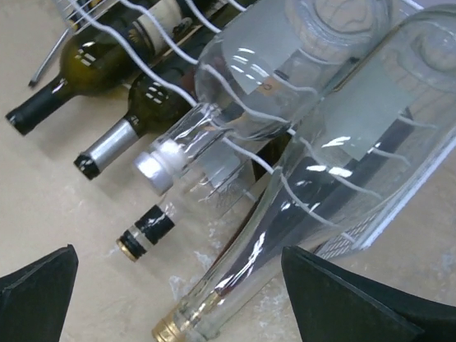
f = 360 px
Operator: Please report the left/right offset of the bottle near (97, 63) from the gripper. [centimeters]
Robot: Estimate: 8.9cm left.
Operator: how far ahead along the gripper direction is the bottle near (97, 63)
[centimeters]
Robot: The bottle near (97, 63): 28.1cm.
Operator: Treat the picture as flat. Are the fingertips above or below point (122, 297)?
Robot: In the picture, the fingertips are above point (122, 297).
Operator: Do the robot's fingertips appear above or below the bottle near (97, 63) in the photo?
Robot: The robot's fingertips appear below the bottle near (97, 63) in the photo.
